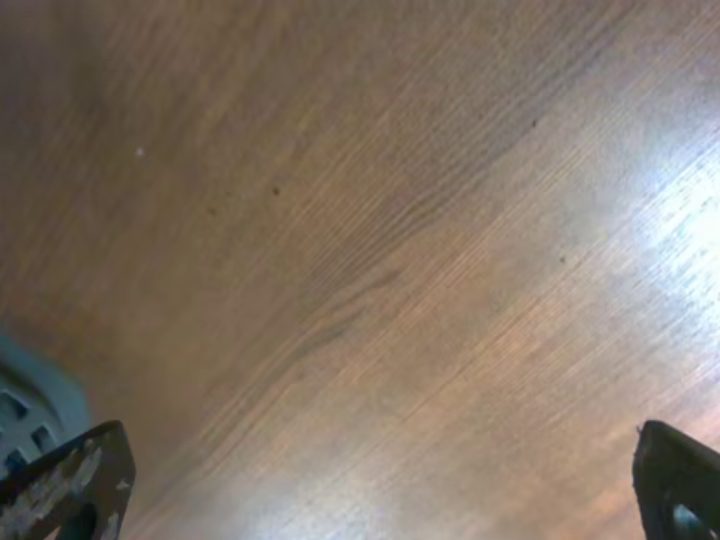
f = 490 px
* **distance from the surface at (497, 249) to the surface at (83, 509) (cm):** 24.2
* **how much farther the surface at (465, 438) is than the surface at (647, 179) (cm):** 7.3
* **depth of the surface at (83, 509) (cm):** 8.2
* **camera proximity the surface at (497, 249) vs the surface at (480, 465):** surface at (497, 249)
